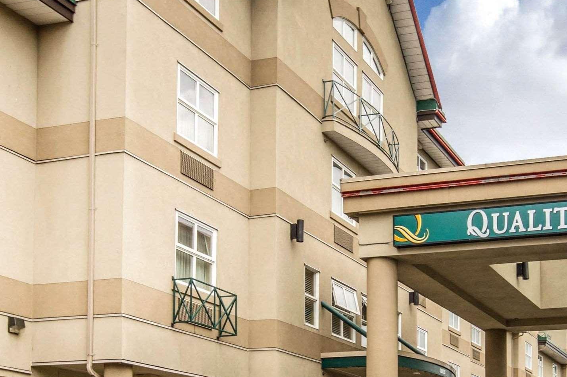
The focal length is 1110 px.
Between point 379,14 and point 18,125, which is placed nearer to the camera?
point 18,125

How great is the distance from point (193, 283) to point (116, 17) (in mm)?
5340

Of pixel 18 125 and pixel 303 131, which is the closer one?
pixel 18 125

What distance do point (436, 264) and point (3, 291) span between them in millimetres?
9251

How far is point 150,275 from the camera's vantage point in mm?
20906

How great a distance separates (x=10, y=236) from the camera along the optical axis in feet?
66.4

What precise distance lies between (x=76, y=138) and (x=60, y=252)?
7.06 ft

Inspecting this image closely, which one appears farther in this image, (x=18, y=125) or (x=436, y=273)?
(x=436, y=273)

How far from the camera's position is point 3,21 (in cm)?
2076

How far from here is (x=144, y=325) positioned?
2048 cm

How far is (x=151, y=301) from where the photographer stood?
2082cm

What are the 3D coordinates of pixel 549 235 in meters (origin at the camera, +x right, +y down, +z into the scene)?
(5.15, 0.90, 21.17)

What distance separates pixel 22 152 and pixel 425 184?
25.8ft

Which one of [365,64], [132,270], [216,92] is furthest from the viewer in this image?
[365,64]

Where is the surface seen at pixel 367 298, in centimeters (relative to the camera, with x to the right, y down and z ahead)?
(190, 250, 2502)

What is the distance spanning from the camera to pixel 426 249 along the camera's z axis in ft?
74.1

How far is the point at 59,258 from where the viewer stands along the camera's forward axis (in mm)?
20508

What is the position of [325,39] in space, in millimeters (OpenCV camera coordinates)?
(1091, -3798, 28408)

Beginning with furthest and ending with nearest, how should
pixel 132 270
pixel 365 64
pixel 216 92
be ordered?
pixel 365 64, pixel 216 92, pixel 132 270

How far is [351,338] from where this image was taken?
1133 inches

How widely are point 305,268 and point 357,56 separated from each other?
723cm

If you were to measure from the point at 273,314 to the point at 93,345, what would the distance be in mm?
5480

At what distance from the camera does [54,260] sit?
2053 cm
